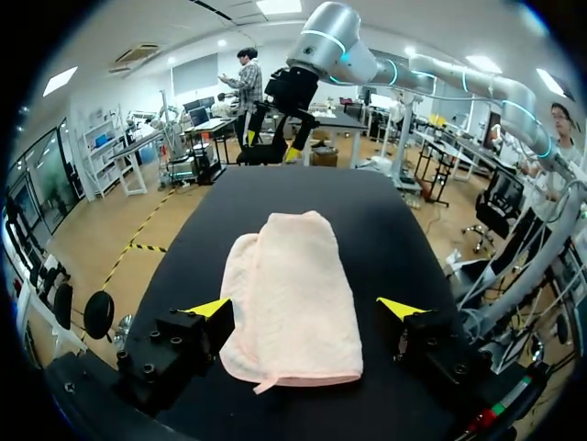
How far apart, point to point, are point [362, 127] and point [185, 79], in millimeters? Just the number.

4625

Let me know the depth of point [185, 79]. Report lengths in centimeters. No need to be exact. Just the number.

306

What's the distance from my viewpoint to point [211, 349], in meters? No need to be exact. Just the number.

0.07

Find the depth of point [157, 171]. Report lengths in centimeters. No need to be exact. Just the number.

255

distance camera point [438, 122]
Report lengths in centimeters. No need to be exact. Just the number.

288

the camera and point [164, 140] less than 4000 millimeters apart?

Yes.

